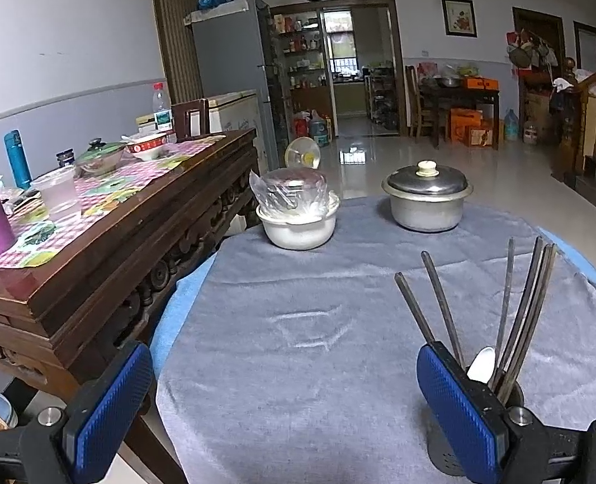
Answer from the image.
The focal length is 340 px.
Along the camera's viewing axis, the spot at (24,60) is 40.6in out.
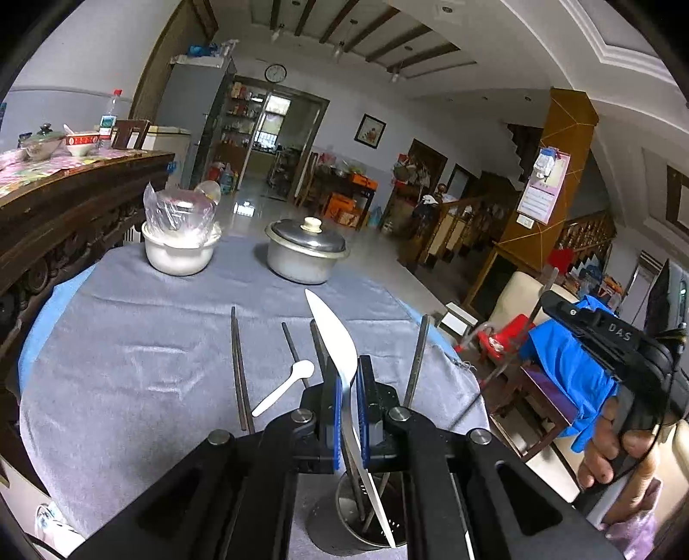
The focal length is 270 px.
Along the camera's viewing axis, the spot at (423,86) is 124.0in out.
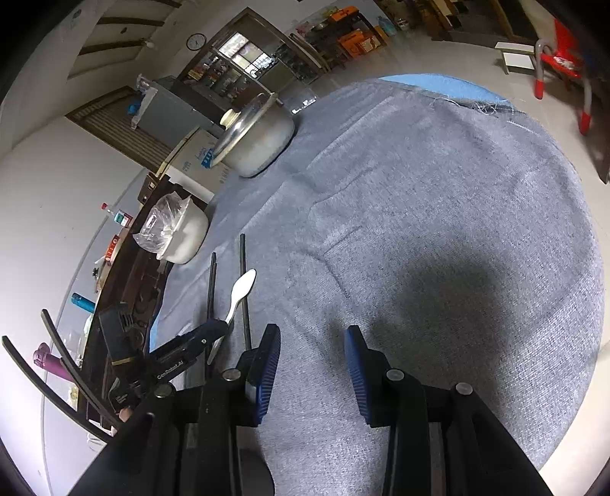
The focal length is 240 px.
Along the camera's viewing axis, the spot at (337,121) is 13.7in out.
